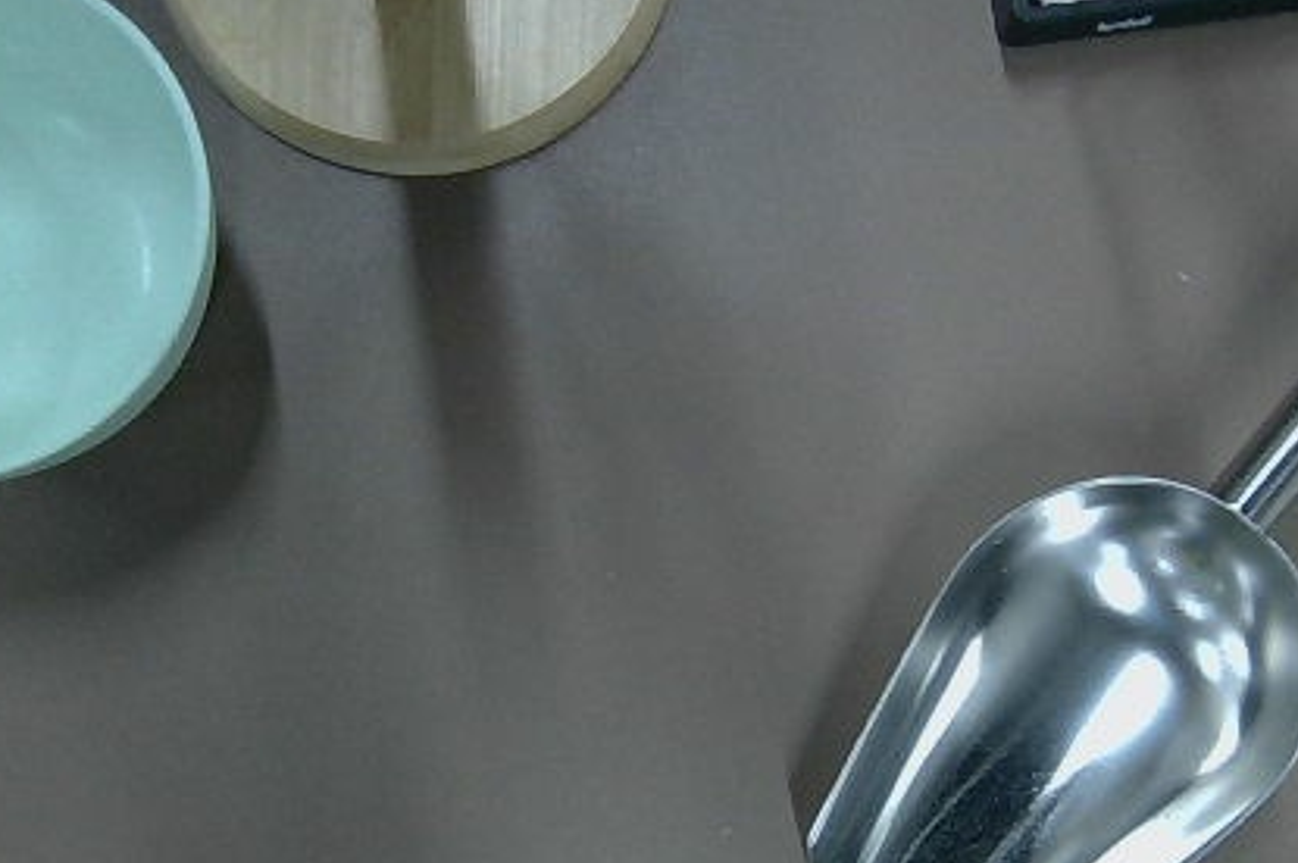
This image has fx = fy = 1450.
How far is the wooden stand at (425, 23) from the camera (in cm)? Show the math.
True size ≈ 13.4 cm
Opposite edges: (179, 23), (658, 23)
Size in the image = 658 - 179 = 479 px
Depth = focal length * true size / size in the image = 1450 * 13.4 / 479 = 40.6 cm
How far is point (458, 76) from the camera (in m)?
0.403
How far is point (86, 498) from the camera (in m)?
0.404
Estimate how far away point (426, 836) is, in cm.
39.9
